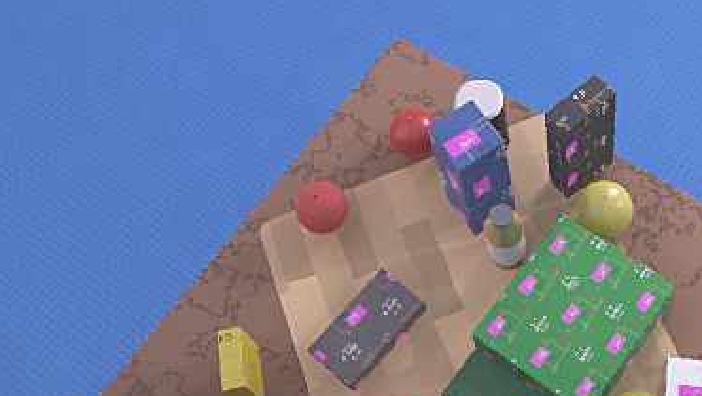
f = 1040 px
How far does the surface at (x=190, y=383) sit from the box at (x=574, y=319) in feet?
1.7 feet

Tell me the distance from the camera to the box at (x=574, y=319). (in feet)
4.1 feet or so.

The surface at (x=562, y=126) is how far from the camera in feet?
About 4.1 feet from the camera.

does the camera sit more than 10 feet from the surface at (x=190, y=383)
No

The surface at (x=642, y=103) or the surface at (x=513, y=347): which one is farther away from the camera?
The surface at (x=642, y=103), I'd say.

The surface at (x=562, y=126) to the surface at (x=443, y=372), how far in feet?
It comes to 1.1 feet.

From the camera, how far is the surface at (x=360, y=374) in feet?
It's roughly 4.3 feet from the lens.

